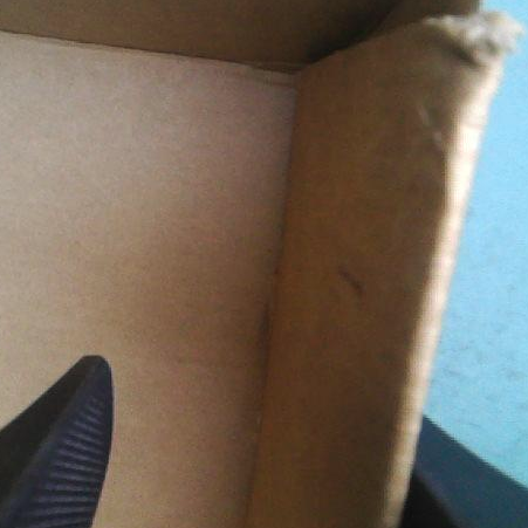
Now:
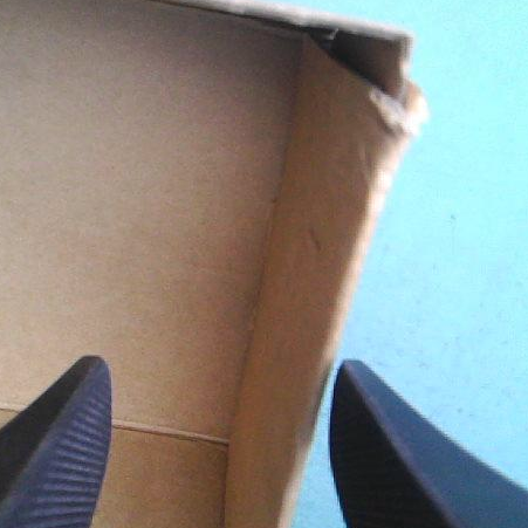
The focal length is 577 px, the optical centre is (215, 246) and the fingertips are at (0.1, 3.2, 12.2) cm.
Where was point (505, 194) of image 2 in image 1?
out of view
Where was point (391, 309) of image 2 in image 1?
[471, 300]
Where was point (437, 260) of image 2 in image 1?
out of view
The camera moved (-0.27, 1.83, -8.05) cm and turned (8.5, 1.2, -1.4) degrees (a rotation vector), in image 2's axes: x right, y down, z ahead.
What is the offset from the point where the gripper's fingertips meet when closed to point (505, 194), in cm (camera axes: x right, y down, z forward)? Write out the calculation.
Same point in image 1: out of view, so can't triangulate
Estimated depth ≈ 27.0 cm
Right of the camera ≈ 13.4 cm
Down from the camera ≈ -2.4 cm
From the fingertips = (right, down, depth) - fingertips = (13.4, -2.4, 27.0) - (0.1, 3.2, 12.2) = (13.3, -5.6, 14.8) cm
Between the fingers? no
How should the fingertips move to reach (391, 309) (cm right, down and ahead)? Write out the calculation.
Same point in image 1: (471, 300)
Lens distortion: small
Without the rotation = (471, 300) rotated by (-8.5, -1.2, 1.4) degrees = (461, 394)
Shift in y = 394 - 309 = 85 px
Pixels from centre = 394 - 246 = 148 px
Depth = (focal length · move down - pixels from centre · move ahead) / shift = (577 · 1.83 - 148 · (-8.05)) / 85 = (1055.91 - (-1191.4)) / 85 = 2247.31 / 85 = 26.4 cm
Right of the camera = (x - centre x) · depth / focal length = (391 - 215) · 26.4 / 577 = 8.1 cm
Down from the camera = (y - centre y) · depth / focal length = (309 - 246) · 26.4 / 577 = 2.9 cm
From the fingertips = (right, down, depth) - fingertips = (8.1, 2.9, 26.4) - (0.1, 3.2, 12.2) = (8.0, -0.3, 14.2) cm
Between the fingers? no
